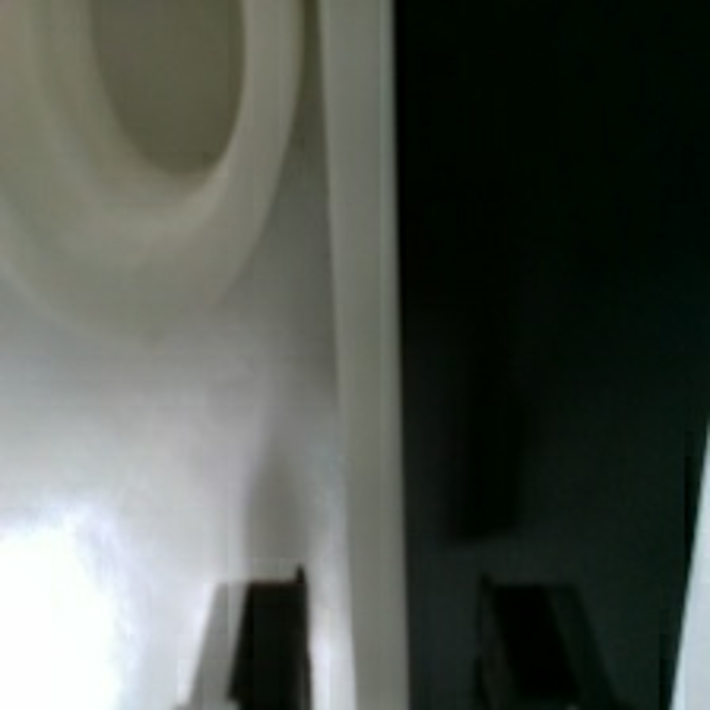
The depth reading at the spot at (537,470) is 10.3 centimetres.
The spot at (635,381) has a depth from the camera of 10.0 centimetres.
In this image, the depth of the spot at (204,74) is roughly 8.4 centimetres.
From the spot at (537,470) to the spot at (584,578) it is 2.0 centimetres.
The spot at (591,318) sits 9.7 centimetres from the camera.
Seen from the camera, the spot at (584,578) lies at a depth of 11.0 centimetres.
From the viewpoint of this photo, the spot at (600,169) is 9.1 centimetres away.
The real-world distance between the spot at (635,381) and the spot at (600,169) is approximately 2.7 centimetres.
